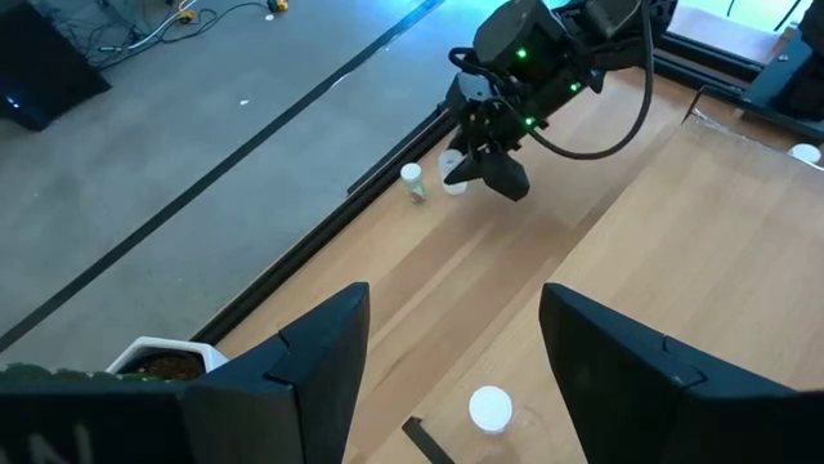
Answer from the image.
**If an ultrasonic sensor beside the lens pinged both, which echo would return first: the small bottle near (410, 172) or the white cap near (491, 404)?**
the white cap

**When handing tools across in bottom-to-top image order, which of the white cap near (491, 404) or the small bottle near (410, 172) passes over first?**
the white cap

